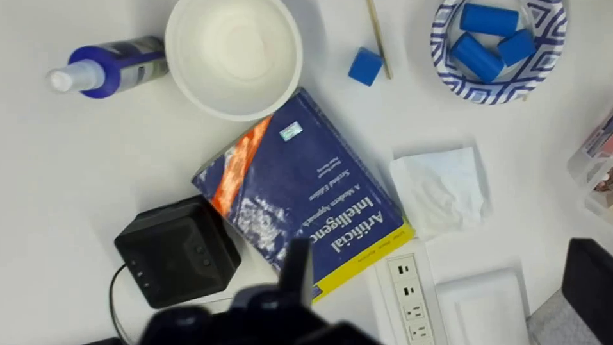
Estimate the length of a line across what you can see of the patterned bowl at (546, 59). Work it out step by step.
Actual span ≈ 15.1 cm
Edges: (430, 37), (565, 37)
Span in pixels = 565 − 430 = 135 px
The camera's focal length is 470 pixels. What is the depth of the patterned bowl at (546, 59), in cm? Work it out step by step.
Distance = focal length × actual span / span in pixels = 470 × 15.1 / 135 = 52.6 cm
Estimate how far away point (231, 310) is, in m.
0.12
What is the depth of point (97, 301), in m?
0.75
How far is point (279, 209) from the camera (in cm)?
62.3
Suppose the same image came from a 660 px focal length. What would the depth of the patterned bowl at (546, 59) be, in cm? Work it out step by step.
Distance = focal length × actual span / span in pixels = 660 × 15.1 / 135 = 73.8 cm
